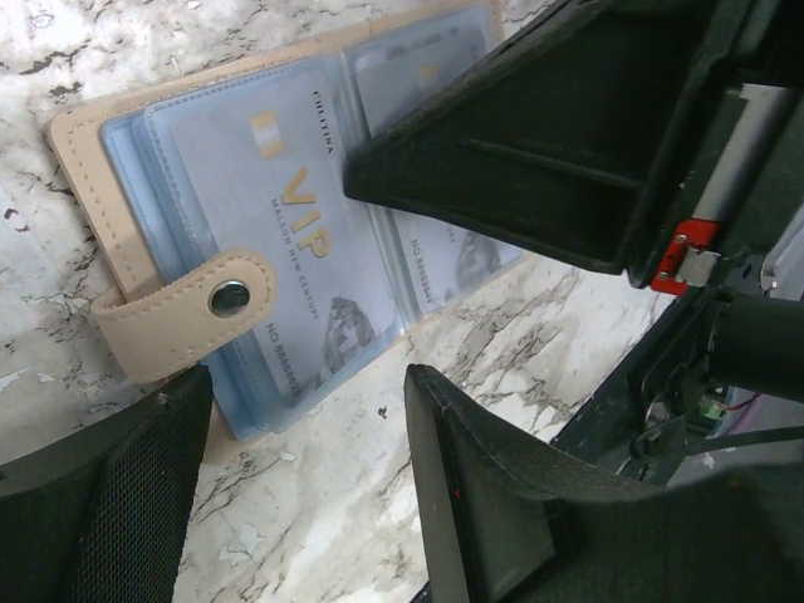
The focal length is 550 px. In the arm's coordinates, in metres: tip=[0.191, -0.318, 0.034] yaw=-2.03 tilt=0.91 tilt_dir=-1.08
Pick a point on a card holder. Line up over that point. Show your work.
Card holder: pixel (224, 147)
Going straight down, the gripper lands at: (275, 362)
Offset right in the image ≈ -0.014 m
Offset up in the image ≈ 0.061 m
Image right, in the arm's axes = (cos(yaw), sin(yaw)) = (cos(-2.03), sin(-2.03)) = (-0.443, -0.896)
Image up, in the arm's axes = (-sin(yaw), cos(yaw)) = (0.896, -0.443)
Move = offset right · image right + offset up · image up = -0.014 · (-0.443, -0.896) + 0.061 · (0.896, -0.443) = (0.061, -0.014) m
Target = tip + move = (0.191, -0.318) + (0.061, -0.014) = (0.252, -0.332) m
Length of the move = √(0.061² + (-0.014)²) = 0.063 m
Lined up already (within 0.02 m)? 0.063 ≥ 0.02, so no
